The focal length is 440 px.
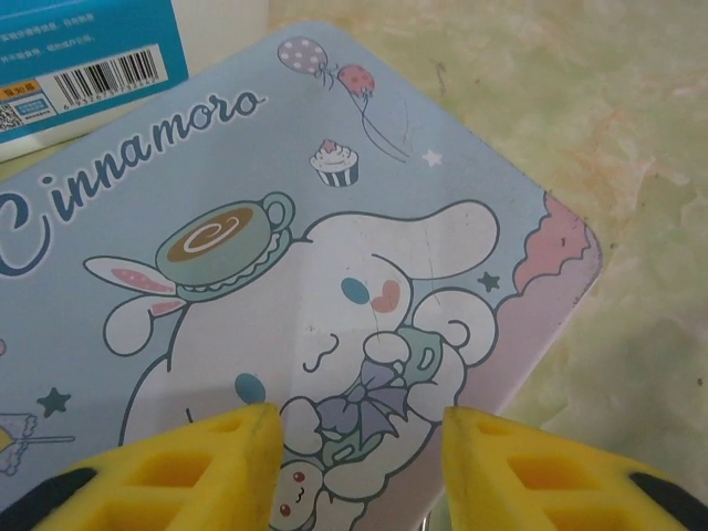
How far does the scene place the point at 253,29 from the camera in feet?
0.665

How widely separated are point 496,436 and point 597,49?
309 millimetres

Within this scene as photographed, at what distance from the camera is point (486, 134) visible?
0.791 ft

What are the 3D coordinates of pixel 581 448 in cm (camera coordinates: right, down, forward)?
(3.7, 3.0, 7.0)

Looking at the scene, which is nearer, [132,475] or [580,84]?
[132,475]

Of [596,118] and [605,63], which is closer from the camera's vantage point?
[596,118]

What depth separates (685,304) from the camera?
0.695 ft

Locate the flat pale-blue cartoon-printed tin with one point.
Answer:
(332,221)

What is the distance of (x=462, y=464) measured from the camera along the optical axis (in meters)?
0.077

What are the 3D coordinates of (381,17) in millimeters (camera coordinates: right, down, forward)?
(17, -156, 271)

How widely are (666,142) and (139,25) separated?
28.8 cm

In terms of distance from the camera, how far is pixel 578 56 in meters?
0.282

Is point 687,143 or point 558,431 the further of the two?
point 687,143

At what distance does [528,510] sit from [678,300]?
210mm

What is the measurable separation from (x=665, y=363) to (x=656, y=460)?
0.044 m

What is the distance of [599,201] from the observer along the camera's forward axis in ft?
0.762

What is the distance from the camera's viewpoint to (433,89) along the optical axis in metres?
0.250

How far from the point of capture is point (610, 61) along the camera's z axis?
0.285 meters
